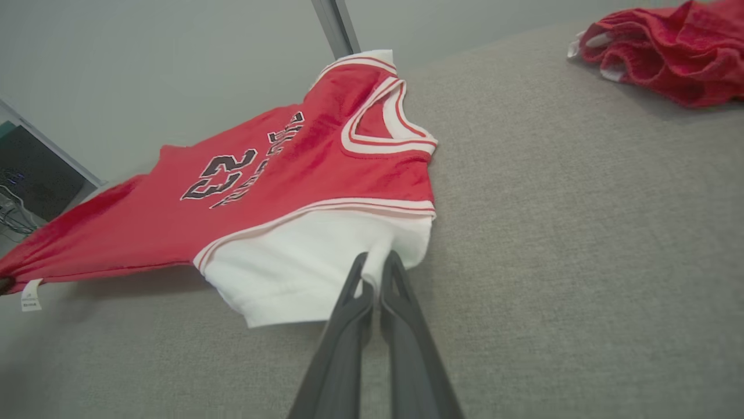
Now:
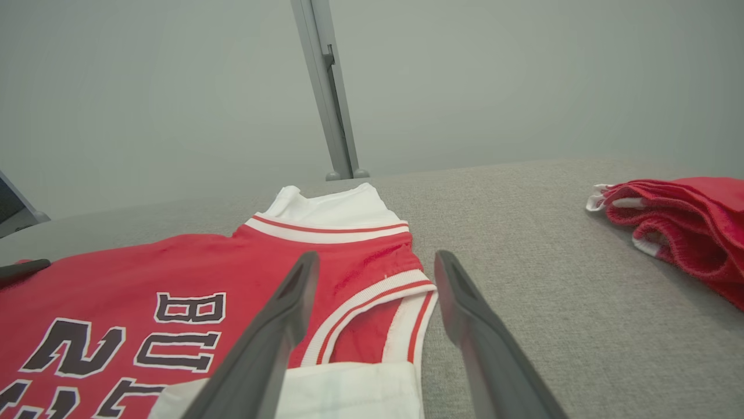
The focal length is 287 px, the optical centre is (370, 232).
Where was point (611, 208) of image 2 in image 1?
[585, 49]
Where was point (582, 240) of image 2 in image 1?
[559, 81]
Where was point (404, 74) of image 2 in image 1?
out of view
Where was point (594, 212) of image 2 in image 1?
[573, 57]
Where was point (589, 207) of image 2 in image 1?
[570, 54]
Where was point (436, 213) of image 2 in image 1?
[436, 87]
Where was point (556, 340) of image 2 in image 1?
[524, 148]
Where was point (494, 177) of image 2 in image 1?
[491, 50]
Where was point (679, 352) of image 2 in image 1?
[620, 139]
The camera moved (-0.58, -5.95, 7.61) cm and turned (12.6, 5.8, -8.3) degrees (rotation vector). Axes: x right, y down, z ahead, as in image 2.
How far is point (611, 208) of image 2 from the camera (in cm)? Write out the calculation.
In image 1: (585, 49)
Lens distortion: too large to triangulate
Estimated depth ≈ 22.5 cm
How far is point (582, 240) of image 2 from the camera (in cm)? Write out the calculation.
In image 1: (559, 81)
Lens distortion: small
With the camera's turn undone = (559, 81) rotated by (-12.6, -5.8, 8.3) degrees = (521, 183)
Parallax in x = 521 - 582 = -61 px
Pixels from centre = 521 - 370 = 151 px
Depth = (focal length * move right - pixels from centre * move ahead) / parallax = (287 * (-0.58) - 151 * 7.61) / (-61) = (-166.46 - 1149.11) / (-61) = -1315.57 / (-61) = 21.6 cm
